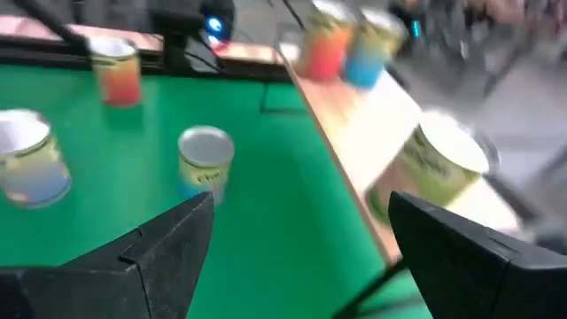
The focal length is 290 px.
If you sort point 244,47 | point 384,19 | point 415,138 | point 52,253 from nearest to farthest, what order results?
point 415,138
point 52,253
point 384,19
point 244,47

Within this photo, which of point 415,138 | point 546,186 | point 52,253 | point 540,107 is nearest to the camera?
point 415,138

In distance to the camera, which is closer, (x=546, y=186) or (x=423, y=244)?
(x=423, y=244)

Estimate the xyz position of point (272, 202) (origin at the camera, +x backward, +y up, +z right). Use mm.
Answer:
(-450, -64, -10)

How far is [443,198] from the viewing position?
0.23m

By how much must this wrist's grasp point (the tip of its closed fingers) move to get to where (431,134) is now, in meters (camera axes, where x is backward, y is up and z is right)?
(-0.108, 0.039, 0.104)

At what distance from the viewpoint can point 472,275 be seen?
0.07m

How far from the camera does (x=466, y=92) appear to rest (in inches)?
123.83

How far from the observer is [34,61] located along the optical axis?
1.765 feet

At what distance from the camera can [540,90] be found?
3.66 metres

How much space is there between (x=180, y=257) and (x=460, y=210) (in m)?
0.33

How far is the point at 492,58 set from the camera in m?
3.55

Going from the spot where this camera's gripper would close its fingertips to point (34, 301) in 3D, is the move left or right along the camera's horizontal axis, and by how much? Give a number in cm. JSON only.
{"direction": "left", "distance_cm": 4.2}

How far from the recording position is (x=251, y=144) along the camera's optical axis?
531mm

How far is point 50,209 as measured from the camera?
0.36 m

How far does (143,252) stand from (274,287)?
0.33m

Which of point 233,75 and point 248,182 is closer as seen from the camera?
point 248,182

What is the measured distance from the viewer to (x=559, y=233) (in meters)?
1.86

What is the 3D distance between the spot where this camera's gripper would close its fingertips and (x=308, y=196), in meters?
0.37

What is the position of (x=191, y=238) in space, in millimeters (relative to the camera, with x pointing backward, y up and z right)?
(-84, -23, -25)

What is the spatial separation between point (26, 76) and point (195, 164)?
43.1cm

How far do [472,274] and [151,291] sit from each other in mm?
74

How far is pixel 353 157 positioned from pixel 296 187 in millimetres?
166

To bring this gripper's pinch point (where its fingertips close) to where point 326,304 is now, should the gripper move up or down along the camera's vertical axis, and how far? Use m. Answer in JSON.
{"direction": "down", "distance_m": 0.161}

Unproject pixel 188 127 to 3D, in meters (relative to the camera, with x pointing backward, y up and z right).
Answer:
(-0.526, 0.062, -0.165)

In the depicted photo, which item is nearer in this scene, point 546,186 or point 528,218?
point 528,218
